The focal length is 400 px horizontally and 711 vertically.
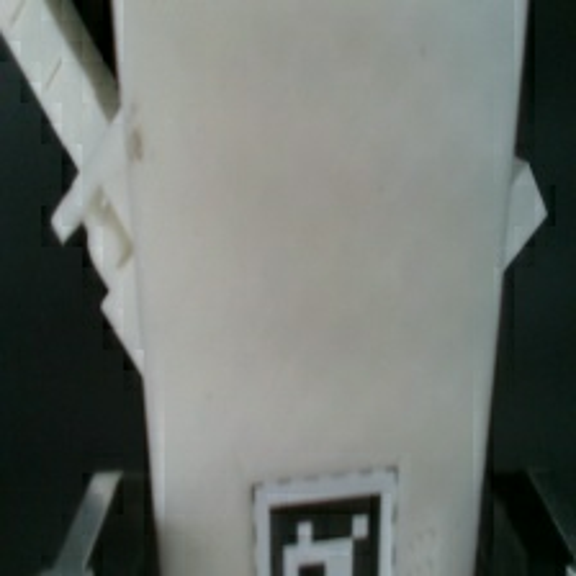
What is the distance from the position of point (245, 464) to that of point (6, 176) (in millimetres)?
222

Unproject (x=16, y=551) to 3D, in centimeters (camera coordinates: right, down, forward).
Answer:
(-18.2, 10.0, 26.7)

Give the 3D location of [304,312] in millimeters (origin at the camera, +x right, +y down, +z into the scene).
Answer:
(2, 3, 64)

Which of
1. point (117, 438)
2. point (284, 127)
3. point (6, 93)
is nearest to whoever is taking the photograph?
point (284, 127)

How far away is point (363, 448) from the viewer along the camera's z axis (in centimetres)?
6.8

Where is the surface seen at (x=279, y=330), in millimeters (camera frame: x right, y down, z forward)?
(-2, 4, 64)

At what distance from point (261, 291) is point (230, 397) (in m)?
0.011

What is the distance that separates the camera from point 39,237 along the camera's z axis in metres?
0.231

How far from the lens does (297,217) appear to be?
61 mm

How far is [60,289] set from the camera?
237 millimetres

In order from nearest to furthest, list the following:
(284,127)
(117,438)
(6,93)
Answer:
(284,127) → (6,93) → (117,438)

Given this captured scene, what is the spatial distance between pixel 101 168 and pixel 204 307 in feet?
0.144

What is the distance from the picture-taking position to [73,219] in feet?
0.303

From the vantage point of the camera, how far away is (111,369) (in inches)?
9.71

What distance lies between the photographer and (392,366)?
2.61 inches

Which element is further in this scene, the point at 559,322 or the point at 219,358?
the point at 559,322

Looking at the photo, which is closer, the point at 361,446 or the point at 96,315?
the point at 361,446

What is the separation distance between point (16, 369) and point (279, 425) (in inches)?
9.53

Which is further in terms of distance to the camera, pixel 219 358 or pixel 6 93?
pixel 6 93

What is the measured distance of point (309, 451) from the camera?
0.221 feet

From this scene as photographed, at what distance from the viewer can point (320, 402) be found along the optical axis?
66 millimetres
